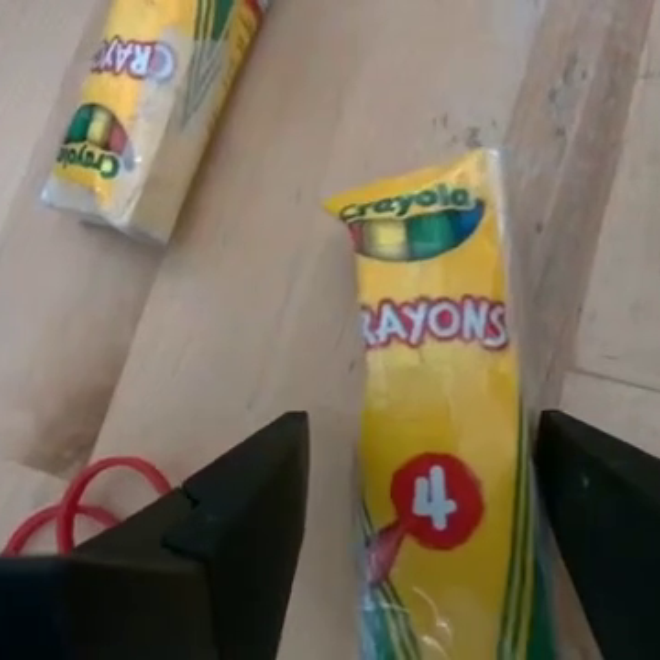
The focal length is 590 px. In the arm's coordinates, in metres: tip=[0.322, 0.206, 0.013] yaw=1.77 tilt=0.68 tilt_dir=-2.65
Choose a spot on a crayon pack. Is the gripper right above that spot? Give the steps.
Crayon pack: at (440, 422)
Going straight down, the gripper lands at: (421, 433)
Gap right in the image: about 0.005 m
Gap up in the image: about 0.000 m
Image right, in the arm's axes = (cos(yaw), sin(yaw)) = (cos(1.77), sin(1.77)) = (-0.198, 0.980)
Image up, in the arm's axes = (-sin(yaw), cos(yaw)) = (-0.980, -0.198)
Move = gap right * image right + gap up * image up = 0.005 * (-0.198, 0.980) + 0.000 * (-0.980, -0.198) = (-0.001, 0.005) m
Target = tip + move = (0.322, 0.206) + (-0.001, 0.005) = (0.321, 0.211) m
Length of the move = sqrt((-0.001)^2 + 0.005^2) = 0.005 m
Lined up (within 0.02 m)? 0.005 < 0.02, so yes
